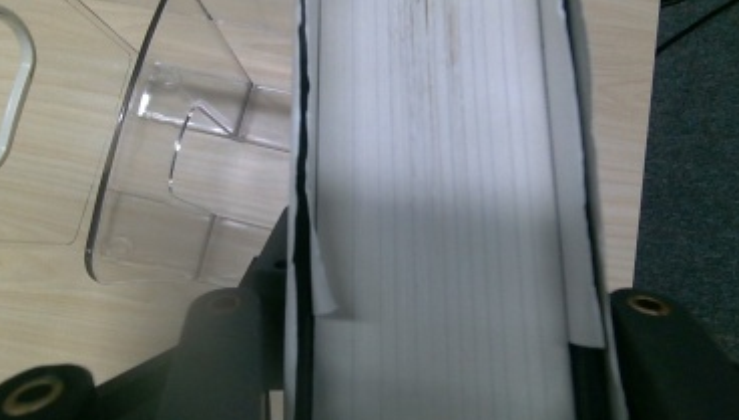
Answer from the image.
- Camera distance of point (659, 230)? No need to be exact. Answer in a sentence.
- Relative to the camera, point (659, 230) sits at a depth of 95 centimeters.
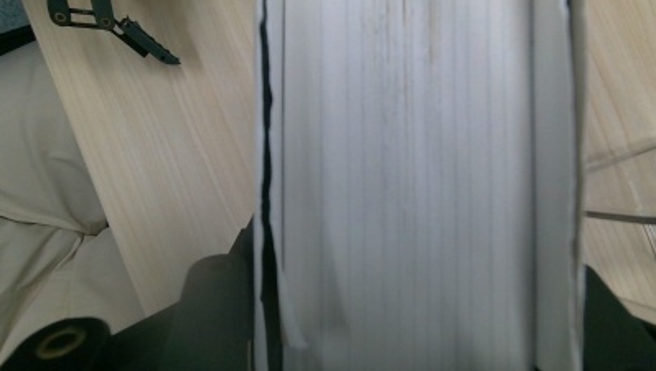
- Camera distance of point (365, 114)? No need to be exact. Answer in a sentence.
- Relative to the camera, point (365, 114) sits at a depth of 7 centimeters.
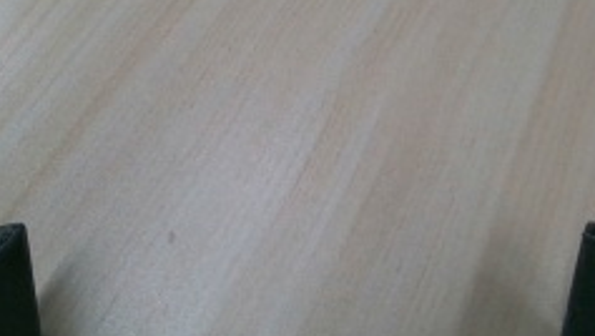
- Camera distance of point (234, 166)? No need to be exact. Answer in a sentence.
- Relative to the camera, point (234, 166) sits at a depth of 11 centimeters.
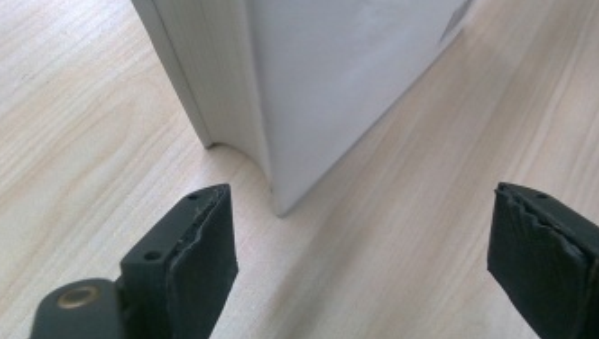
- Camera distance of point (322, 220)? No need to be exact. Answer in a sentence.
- Relative to the camera, point (322, 220) sits at a depth of 17 centimeters.
